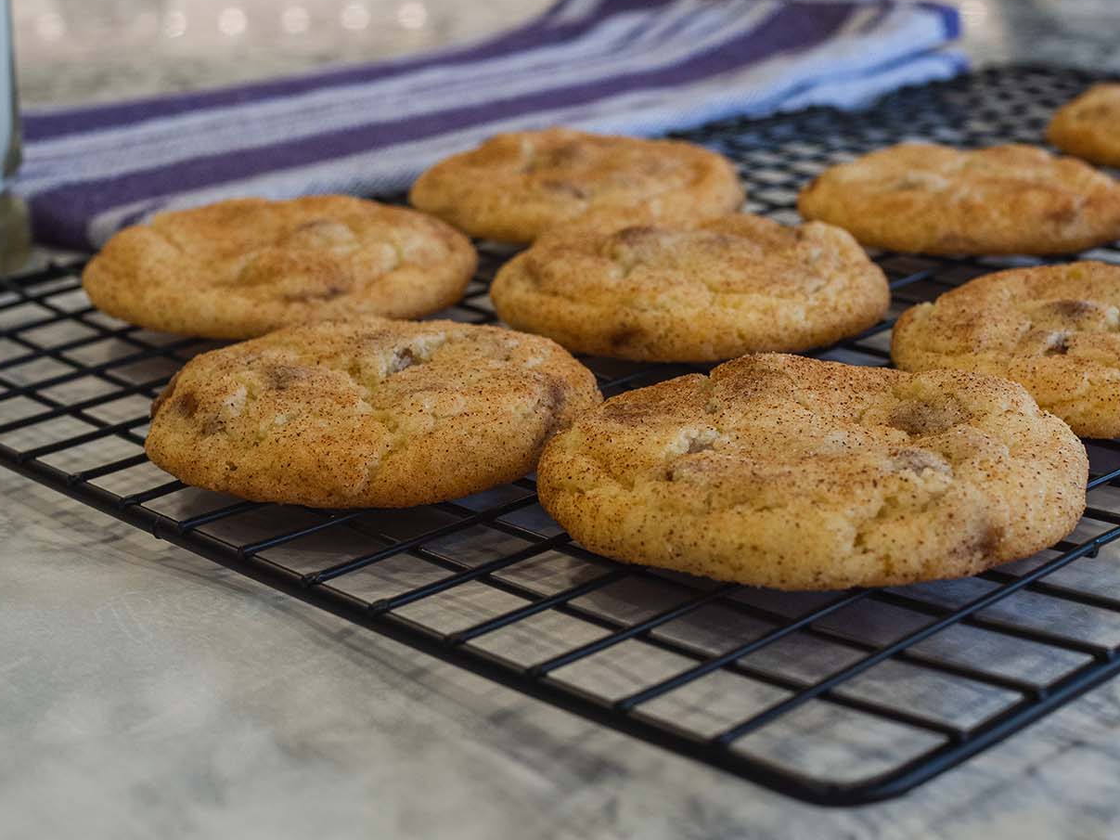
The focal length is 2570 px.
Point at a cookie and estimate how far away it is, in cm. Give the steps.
Location: (815, 473)
Edges: (536, 473), (1082, 473)
Size in the image = 1082 - 536 = 546 px
Real size ≈ 8.9 cm
Distance from the camera = focal length × real size / size in the image = 2570 × 8.9 / 546 = 41.9 cm
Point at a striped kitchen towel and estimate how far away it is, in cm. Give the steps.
Location: (480, 93)
Edges: (16, 186), (950, 7)
Size in the image = √((950 - 16)² + (186 - 7)²) = 951 px
Real size ≈ 26.2 cm
Distance from the camera = focal length × real size / size in the image = 2570 × 26.2 / 951 = 70.8 cm
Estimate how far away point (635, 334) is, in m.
0.501
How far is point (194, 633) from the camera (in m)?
0.417
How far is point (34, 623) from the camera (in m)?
0.421
